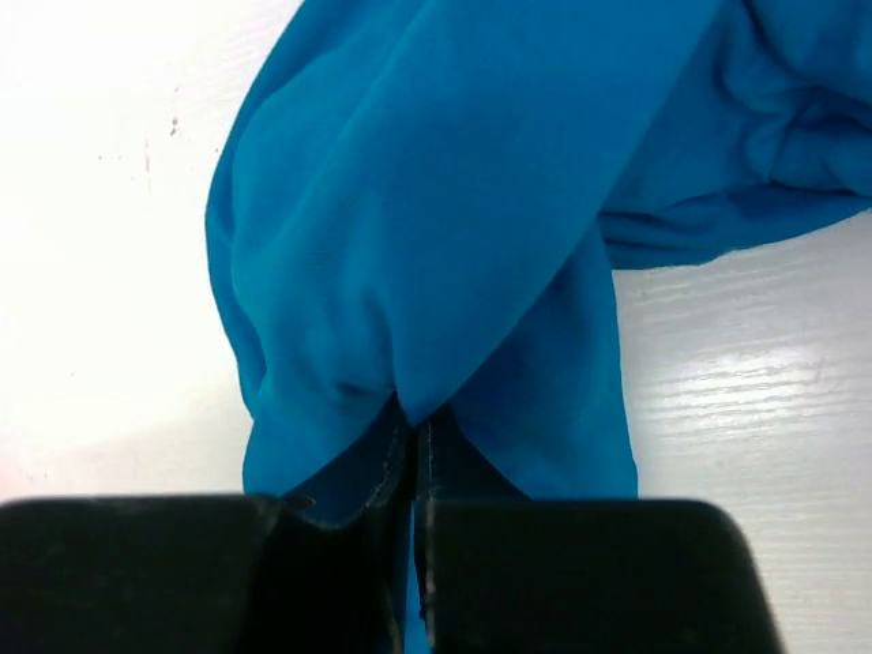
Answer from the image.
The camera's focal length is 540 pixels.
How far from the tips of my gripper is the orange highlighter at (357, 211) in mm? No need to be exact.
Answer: Can't see any orange highlighter
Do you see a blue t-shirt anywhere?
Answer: Yes
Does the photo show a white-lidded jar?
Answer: No
